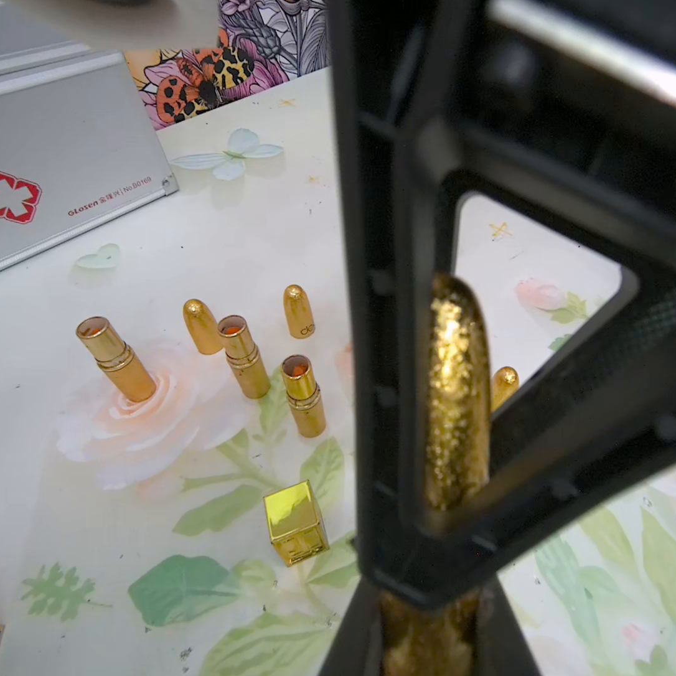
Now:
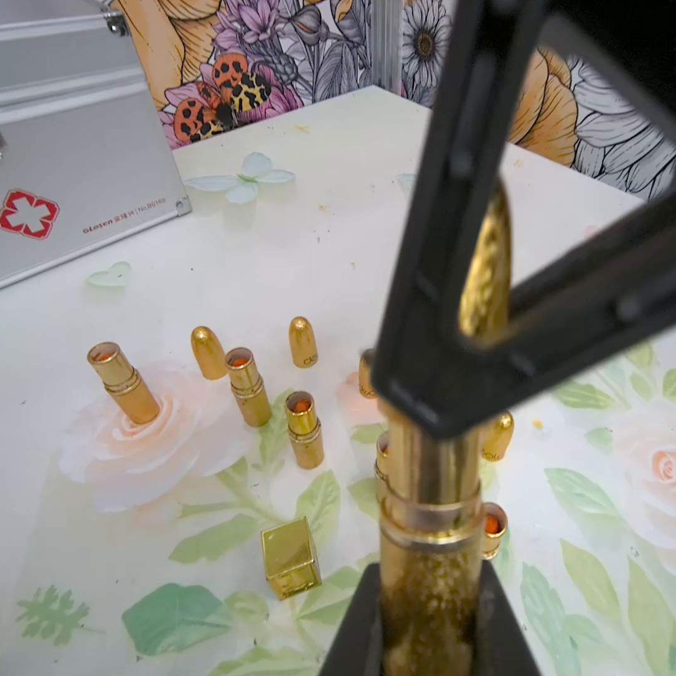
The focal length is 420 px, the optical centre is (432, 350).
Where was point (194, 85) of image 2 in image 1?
[174, 62]
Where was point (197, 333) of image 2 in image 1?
[188, 307]
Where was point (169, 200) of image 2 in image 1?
[154, 179]
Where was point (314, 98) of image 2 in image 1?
[299, 72]
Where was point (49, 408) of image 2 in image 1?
[44, 390]
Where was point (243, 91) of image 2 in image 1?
[225, 66]
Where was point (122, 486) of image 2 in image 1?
[122, 463]
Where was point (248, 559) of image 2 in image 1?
[253, 528]
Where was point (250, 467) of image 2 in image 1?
[251, 438]
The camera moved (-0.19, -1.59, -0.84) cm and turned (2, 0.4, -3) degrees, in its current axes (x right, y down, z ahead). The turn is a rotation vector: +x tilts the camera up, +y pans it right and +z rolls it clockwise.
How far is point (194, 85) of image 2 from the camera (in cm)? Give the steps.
In image 1: (174, 62)
Lens distortion: small, but non-square pixels can throw off triangulation
Depth by eye ≈ 55.7 cm
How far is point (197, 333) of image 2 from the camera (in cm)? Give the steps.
In image 1: (188, 307)
Lens distortion: small
Without the rotation = (188, 307) rotated by (-2, -0.4, 3) degrees = (187, 309)
Disparity in y = 309 − 333 = -24 px
Pixels from centre = 309 − 350 = -41 px
Depth = (focal length × move down − pixels from centre × move ahead) ÷ disparity = (420 × (-1.59) − (-41) × (-0.84)) ÷ (-24) = (-667.8 − 34.44) ÷ (-24) = -702.24 ÷ (-24) = 29.3 cm
